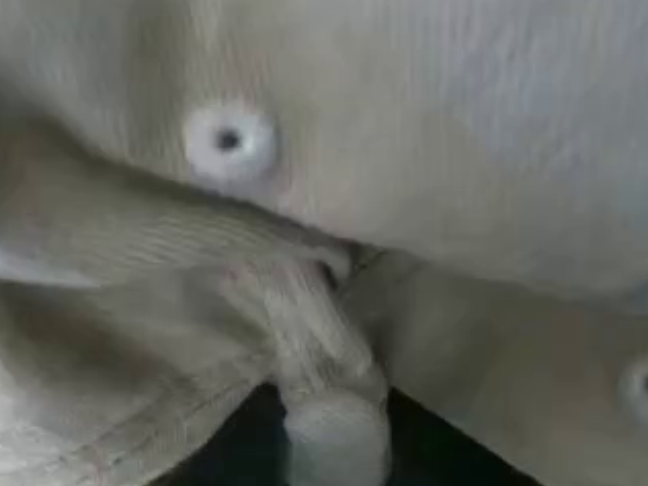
0.043 metres — is the small cloth knob at pixel 333,439 closer than that to the camera? Reply YES or NO.
=> NO
0.05 metres — is the crown at pixel 423,103 closer than that to the camera? Reply YES or NO.
=> NO
0.18 metres — is pixel 101,421 closer than that to the camera? Reply YES or NO.
=> YES
0.036 metres — is pixel 589,3 closer than that to the camera? Reply YES or NO.
=> NO
0.1 metres — is pixel 87,3 closer than that to the camera? Reply YES or NO.
=> YES
